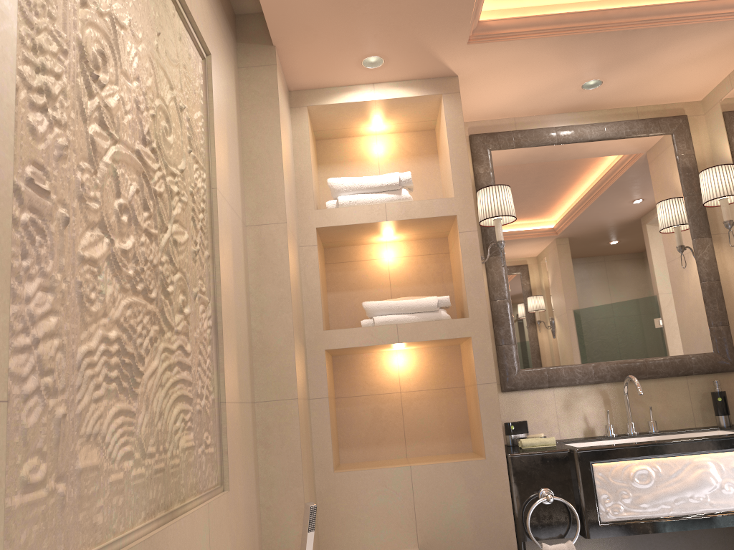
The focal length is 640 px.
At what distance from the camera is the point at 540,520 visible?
2467mm

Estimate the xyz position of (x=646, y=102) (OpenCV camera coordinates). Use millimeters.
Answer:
(1446, -894, 3283)

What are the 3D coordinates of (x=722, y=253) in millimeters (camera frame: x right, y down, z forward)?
(1769, -109, 3160)

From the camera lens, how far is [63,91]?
1031 mm

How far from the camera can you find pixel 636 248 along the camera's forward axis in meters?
3.16

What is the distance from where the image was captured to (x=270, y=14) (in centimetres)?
229

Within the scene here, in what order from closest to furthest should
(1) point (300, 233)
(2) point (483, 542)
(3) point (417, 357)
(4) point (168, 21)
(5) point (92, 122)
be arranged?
(5) point (92, 122)
(4) point (168, 21)
(2) point (483, 542)
(1) point (300, 233)
(3) point (417, 357)

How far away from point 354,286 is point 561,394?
1.12 metres

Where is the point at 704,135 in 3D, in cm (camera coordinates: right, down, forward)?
(174, -72, 328)

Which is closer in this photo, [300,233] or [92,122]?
[92,122]

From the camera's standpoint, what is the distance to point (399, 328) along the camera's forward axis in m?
2.63

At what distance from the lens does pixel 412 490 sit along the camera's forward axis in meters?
2.50

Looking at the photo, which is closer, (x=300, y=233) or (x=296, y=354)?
(x=296, y=354)

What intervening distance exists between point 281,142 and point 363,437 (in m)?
1.38

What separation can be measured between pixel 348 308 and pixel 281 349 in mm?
811

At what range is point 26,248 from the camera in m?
0.87

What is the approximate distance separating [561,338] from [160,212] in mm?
2200

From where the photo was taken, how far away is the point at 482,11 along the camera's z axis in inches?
104

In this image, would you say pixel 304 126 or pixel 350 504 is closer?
pixel 350 504

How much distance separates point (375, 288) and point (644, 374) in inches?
52.8

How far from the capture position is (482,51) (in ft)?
8.71

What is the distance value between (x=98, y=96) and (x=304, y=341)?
5.13 ft

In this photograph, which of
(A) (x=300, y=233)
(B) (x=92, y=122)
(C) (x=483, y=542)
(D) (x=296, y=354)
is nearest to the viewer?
(B) (x=92, y=122)
